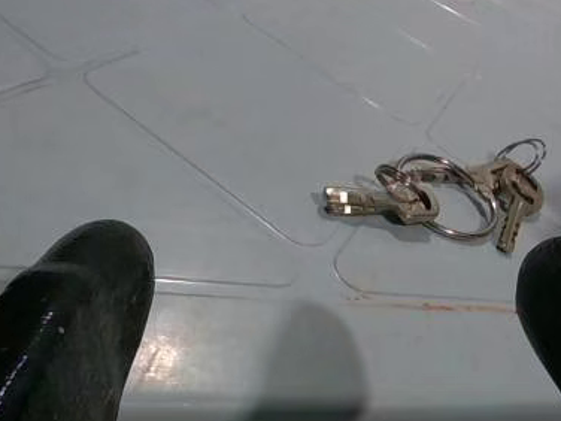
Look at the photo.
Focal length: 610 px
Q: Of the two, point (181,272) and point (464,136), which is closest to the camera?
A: point (181,272)
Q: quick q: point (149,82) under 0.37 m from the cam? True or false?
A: True
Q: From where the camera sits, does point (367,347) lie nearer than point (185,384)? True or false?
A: False
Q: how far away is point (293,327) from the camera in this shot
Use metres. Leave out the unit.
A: 0.147
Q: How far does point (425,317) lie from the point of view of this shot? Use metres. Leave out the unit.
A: 0.165
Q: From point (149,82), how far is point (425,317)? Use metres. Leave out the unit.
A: 0.127
